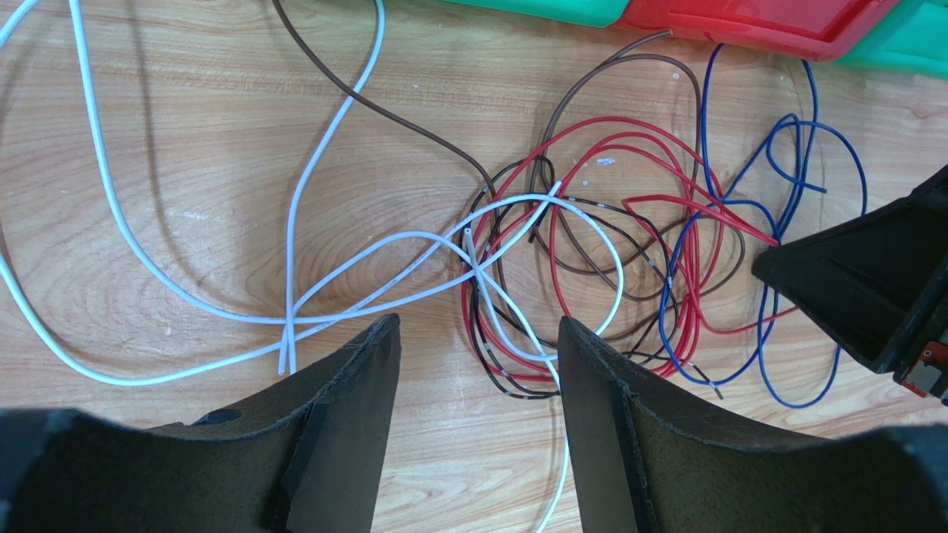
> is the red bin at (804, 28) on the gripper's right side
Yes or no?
Yes
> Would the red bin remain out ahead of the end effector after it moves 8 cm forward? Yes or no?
Yes
